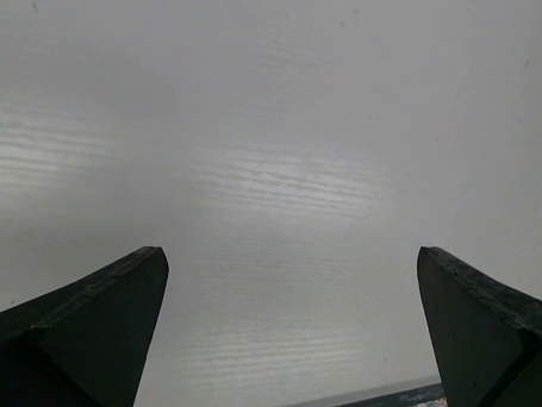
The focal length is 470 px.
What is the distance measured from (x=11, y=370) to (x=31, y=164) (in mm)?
195

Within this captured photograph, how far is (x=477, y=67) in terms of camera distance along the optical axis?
0.359 metres

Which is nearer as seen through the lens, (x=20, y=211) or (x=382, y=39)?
(x=20, y=211)

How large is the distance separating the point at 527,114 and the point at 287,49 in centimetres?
22.5

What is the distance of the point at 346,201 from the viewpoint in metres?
0.319

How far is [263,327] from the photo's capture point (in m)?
0.299

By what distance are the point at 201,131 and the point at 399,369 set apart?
22.3 centimetres

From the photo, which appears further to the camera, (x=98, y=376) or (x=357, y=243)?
(x=357, y=243)

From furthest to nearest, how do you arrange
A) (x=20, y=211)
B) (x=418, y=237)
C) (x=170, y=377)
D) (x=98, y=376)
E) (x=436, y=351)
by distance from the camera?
(x=418, y=237)
(x=170, y=377)
(x=20, y=211)
(x=436, y=351)
(x=98, y=376)

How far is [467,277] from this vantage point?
0.108m

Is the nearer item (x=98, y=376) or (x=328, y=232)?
(x=98, y=376)

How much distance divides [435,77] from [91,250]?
10.45 inches

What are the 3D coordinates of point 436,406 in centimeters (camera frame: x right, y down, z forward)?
(12.0, 14.7, 32.7)

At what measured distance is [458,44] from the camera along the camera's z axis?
35.1 centimetres

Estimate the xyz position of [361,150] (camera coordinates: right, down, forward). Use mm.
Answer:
(63, -37, 322)

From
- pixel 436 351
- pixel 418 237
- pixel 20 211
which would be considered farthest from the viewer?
pixel 418 237

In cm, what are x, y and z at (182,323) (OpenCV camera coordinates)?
(-5.2, 7.1, 28.0)

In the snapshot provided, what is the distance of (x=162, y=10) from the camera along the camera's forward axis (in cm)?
26.9

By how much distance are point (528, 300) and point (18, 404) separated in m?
0.097

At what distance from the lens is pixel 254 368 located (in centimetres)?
29.8

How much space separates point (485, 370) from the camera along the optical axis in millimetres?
93

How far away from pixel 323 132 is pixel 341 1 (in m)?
0.090

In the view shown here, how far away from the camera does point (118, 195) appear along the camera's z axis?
26.5cm
